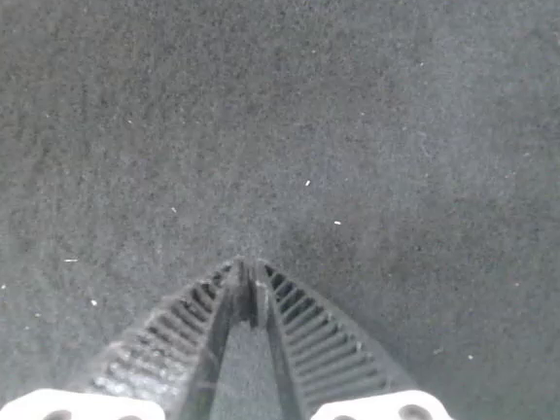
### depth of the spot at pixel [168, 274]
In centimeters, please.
15 centimeters

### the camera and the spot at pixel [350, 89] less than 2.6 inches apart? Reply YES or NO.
NO

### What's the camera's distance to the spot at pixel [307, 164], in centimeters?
15 centimeters

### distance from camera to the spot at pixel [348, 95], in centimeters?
15 centimeters

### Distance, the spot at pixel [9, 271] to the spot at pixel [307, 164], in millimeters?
108 millimeters

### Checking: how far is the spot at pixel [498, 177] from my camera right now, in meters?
0.15 meters

